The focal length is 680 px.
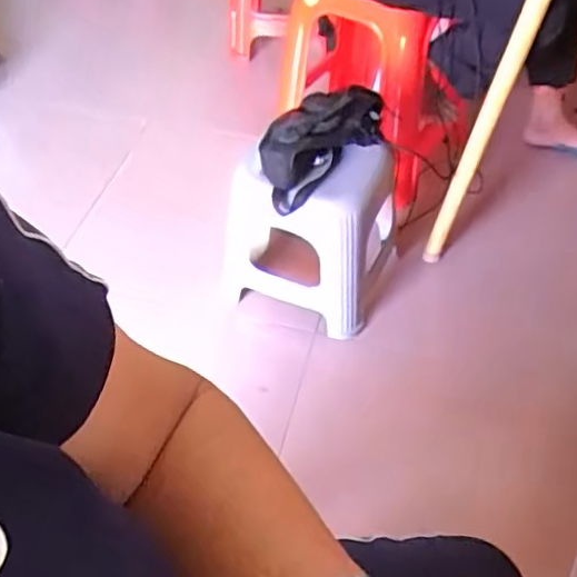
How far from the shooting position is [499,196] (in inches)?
67.17

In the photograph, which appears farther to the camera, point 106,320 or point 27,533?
point 106,320

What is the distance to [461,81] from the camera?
4.934 ft

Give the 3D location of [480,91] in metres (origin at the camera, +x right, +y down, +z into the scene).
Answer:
(0.427, -0.434, 1.511)

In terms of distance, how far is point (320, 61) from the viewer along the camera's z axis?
2.053m

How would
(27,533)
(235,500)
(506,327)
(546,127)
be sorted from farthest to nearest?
(546,127), (506,327), (235,500), (27,533)

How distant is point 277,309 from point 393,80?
0.660 metres

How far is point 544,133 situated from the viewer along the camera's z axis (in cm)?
180.8

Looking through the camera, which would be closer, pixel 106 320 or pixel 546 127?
pixel 106 320

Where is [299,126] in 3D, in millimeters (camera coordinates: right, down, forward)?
(22, -296, 1258)

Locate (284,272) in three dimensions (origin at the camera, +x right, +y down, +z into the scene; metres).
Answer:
(-0.008, -0.029, 1.339)

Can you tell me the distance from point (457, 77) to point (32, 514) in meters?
1.475

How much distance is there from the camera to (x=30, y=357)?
0.763ft

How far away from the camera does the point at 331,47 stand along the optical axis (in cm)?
194.9

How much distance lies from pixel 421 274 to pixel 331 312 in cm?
35.7

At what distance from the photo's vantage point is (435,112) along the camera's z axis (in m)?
1.657

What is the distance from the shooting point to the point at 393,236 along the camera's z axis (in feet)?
5.462

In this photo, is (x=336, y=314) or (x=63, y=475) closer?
(x=63, y=475)

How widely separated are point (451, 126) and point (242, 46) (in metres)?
0.764

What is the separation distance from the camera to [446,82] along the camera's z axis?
1518mm

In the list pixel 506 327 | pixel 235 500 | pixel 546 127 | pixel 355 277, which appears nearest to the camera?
pixel 235 500

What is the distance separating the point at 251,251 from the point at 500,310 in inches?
25.18

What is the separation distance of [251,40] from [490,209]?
958 millimetres
